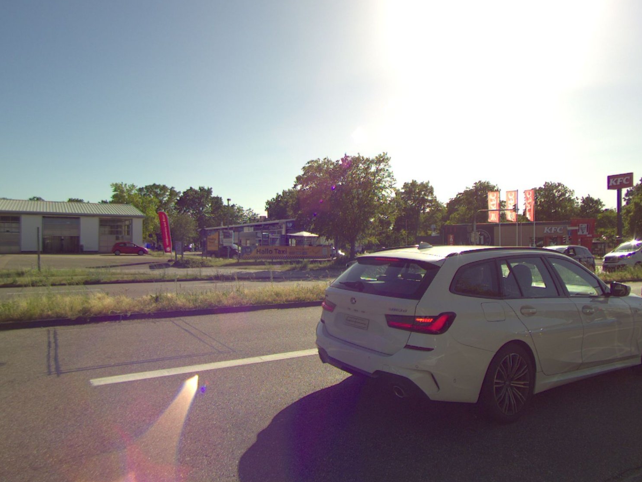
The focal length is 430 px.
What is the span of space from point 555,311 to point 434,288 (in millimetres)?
1441

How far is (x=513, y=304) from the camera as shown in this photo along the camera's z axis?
12.7 ft

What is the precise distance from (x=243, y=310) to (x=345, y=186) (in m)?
22.8

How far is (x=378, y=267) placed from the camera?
156 inches

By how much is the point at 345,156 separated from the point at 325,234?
578 cm

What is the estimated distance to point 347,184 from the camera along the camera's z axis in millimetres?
30862

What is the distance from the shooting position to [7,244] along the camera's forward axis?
151 ft

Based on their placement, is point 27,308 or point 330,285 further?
point 27,308

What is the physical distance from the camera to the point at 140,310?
7989mm

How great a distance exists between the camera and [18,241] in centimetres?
4646

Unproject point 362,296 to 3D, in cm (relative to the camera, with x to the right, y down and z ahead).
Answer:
(35, 46, 373)

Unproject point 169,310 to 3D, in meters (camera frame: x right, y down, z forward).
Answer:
(-2.98, 1.31, 8.25)

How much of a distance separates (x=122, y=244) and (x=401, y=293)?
1944 inches

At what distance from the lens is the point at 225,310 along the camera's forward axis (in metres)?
8.81

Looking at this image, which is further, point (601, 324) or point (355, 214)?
point (355, 214)

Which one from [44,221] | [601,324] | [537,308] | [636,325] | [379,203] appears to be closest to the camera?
[537,308]

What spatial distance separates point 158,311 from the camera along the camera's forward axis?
8.13 m

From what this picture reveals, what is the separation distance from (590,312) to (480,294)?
1.63 metres

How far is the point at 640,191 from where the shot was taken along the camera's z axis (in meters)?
61.7

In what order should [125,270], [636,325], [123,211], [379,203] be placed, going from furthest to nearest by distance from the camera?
[123,211]
[379,203]
[125,270]
[636,325]

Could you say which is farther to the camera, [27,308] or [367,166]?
[367,166]

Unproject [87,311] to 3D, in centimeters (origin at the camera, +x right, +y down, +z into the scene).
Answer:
(-424, 123, 752)

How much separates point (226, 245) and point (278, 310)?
26.8 metres
